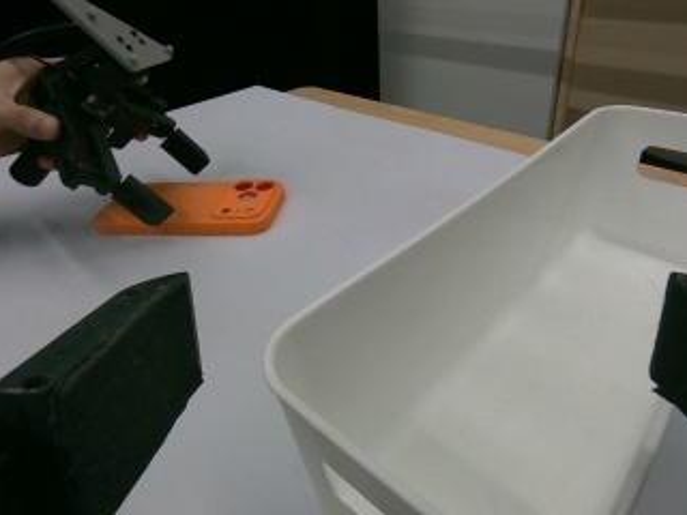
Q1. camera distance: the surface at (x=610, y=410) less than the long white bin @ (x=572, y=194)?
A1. Yes.

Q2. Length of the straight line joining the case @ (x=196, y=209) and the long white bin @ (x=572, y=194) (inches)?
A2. About 11 in.

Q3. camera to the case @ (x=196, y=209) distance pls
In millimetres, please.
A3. About 396 mm.

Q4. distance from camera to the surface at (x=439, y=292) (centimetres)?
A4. About 20 cm.

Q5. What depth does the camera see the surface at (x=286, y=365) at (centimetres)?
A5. About 14 cm.

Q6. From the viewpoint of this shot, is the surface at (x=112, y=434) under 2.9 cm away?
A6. No.

